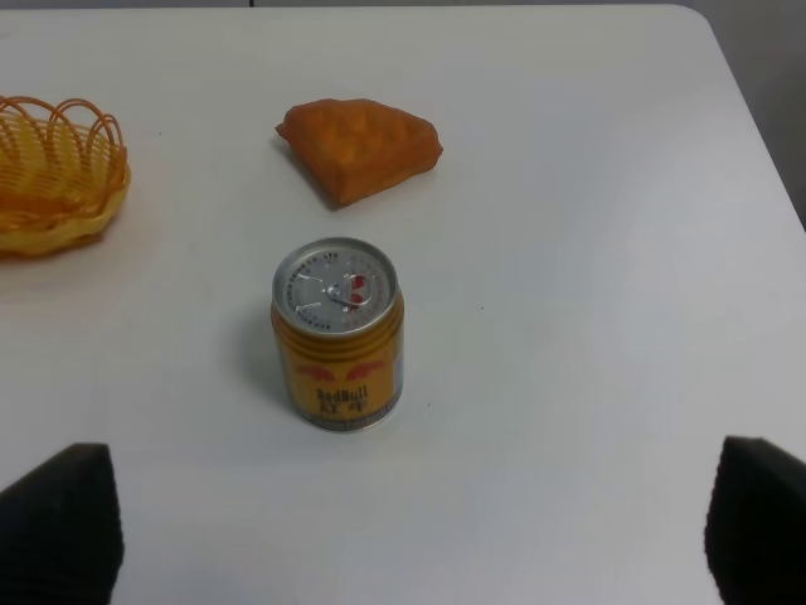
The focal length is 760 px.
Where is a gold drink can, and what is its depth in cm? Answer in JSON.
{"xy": [339, 333], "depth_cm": 34.5}
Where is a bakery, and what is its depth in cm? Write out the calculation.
Pixel: (360, 148)
Edges: (300, 165), (414, 116)
Size in pixels = √((414 − 300)² + (165 − 116)²) = 124 px
Real size ≈ 8.5 cm
Depth = focal length × real size / size in pixels = 760 × 8.5 / 124 = 52.1 cm
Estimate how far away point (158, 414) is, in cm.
41.3
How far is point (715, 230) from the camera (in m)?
0.512
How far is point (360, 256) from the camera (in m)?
0.372
